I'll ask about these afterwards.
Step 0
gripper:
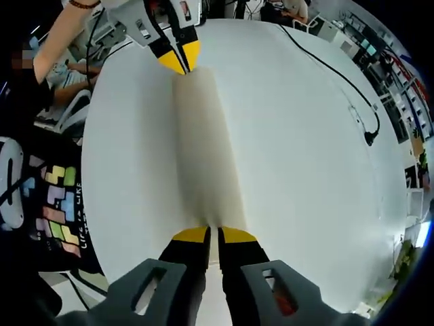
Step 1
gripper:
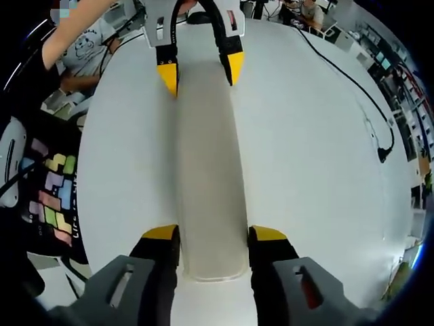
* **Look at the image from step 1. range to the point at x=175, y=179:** 144 mm
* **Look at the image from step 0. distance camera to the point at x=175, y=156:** 167 mm
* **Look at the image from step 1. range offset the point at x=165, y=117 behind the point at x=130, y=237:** 40 mm
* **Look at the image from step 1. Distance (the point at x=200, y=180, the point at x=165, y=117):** 101 mm
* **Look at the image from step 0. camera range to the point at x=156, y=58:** 221 mm
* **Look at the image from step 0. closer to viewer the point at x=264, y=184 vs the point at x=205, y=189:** the point at x=205, y=189
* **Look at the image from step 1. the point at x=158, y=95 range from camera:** 175 mm
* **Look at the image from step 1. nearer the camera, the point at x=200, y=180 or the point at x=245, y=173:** the point at x=200, y=180
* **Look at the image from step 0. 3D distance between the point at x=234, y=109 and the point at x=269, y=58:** 182 mm
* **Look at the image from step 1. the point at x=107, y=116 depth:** 167 mm
